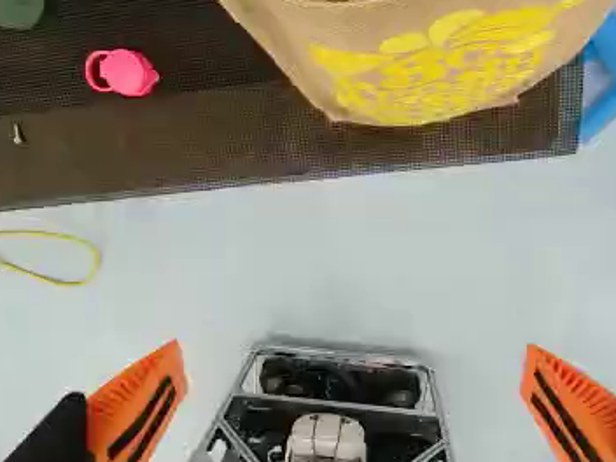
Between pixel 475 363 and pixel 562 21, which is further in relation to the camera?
pixel 475 363

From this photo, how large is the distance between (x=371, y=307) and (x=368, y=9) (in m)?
1.129

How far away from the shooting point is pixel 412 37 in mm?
219

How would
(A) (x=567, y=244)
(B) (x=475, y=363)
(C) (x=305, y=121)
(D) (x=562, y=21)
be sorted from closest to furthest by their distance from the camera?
(D) (x=562, y=21) < (C) (x=305, y=121) < (A) (x=567, y=244) < (B) (x=475, y=363)

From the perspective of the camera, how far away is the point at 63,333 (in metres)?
1.431

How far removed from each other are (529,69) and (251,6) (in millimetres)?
212

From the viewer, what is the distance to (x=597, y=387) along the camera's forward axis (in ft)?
0.432

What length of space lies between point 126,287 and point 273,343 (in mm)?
486

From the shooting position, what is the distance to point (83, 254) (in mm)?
1344

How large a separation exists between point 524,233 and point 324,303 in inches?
24.30

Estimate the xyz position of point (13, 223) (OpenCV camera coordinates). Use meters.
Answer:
(-0.876, -0.019, 1.350)

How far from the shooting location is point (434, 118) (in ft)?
1.396

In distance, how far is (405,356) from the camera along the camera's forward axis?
1275 millimetres

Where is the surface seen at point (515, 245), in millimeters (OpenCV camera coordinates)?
(595, 42, 1139)

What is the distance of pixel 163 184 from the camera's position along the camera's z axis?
22.28 inches

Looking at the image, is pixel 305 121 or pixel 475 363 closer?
pixel 305 121

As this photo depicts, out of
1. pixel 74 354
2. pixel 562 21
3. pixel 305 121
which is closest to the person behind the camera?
pixel 562 21

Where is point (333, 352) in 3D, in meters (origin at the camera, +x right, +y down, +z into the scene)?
(0.083, 0.385, 1.292)

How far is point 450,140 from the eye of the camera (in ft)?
1.631

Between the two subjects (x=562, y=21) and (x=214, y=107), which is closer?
(x=562, y=21)

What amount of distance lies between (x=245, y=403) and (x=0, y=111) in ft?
2.276

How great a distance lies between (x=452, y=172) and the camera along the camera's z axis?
111.7 cm

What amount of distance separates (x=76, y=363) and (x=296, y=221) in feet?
2.992
